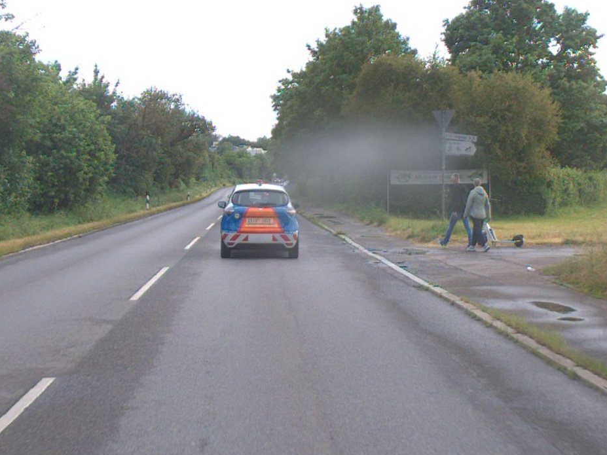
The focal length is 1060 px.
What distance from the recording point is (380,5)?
78.5 metres

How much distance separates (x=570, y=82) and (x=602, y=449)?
61.7 m

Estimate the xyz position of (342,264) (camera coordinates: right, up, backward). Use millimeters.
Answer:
(764, -692, -21031)

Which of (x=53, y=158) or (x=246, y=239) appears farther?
(x=53, y=158)

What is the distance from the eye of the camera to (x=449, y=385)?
829cm

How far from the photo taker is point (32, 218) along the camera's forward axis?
41.4 meters

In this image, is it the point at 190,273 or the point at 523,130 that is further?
the point at 523,130

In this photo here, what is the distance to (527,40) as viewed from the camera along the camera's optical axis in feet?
239

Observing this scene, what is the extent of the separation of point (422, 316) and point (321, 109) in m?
65.4

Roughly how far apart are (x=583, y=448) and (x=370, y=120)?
45.3m

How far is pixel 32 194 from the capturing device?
1743 inches

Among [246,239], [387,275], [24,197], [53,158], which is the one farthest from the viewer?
[53,158]

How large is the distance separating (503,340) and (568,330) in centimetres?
100

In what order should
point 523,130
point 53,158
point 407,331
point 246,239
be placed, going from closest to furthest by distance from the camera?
point 407,331, point 246,239, point 53,158, point 523,130

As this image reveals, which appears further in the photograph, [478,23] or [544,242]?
[478,23]

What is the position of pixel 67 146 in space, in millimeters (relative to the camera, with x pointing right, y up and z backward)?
(-10618, 3439, -47220)

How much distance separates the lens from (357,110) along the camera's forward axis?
54221mm

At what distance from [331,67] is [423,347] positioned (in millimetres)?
69372

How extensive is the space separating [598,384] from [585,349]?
1175 mm

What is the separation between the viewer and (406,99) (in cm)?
5078

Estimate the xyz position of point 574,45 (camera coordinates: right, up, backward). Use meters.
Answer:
(17.51, 11.22, -68.36)

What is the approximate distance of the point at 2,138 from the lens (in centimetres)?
4239

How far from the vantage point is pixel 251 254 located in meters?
23.3
